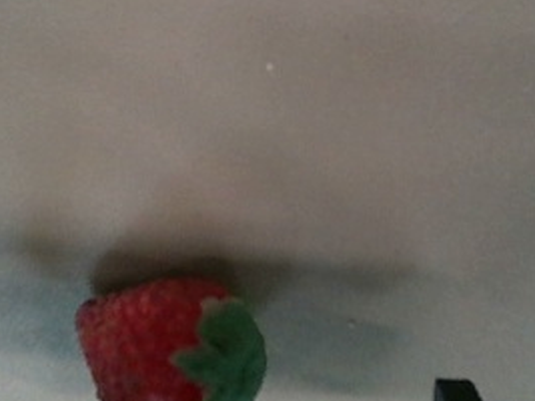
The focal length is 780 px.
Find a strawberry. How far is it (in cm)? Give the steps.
Location: (175, 351)
Endpoints: (99, 397), (261, 340)
Apparent size = sqrt((261 - 99)^2 + (397 - 340)^2) = 172 px
Actual size: about 3.0 cm
Distance from the camera = focal length * actual size / apparent size = 780 * 3.0 / 172 = 13.6 cm
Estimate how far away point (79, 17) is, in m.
0.121
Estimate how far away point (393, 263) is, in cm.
14.7
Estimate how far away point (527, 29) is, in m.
0.120
